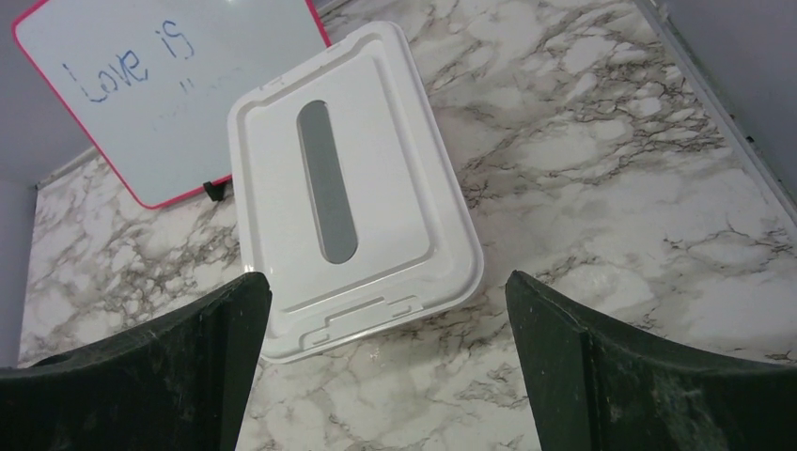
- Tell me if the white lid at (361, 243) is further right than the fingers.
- No
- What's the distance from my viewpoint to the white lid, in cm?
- 33.3 cm
